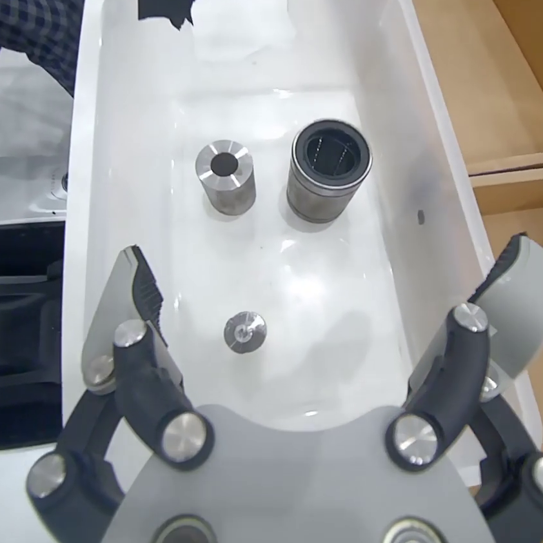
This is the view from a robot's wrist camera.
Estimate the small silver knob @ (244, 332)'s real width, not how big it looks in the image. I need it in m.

0.026

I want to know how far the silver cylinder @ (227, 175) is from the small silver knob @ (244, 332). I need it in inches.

3.9

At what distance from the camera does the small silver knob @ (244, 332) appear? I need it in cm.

18.7

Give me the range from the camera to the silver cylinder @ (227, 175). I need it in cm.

20.2

